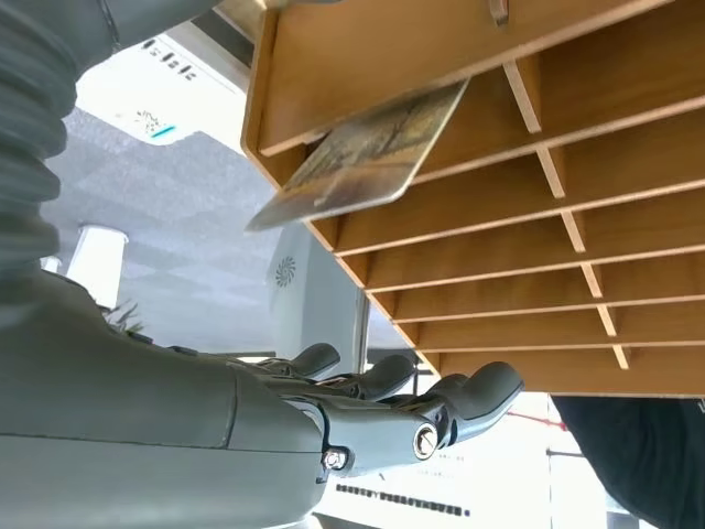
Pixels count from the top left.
Could you tell me how far apart the room key at <365, 153> and point <662, 208> really are in centimeters? Digits only.
9.8
Tell me how far into the scene the room key at <365, 153> sits, measured from the camera. Measure in centimeters. Digits only.
13.5
I'd like to know the distance between point <316, 127> and point <132, 60>. Measure in centimeters. Digits only.
9.1
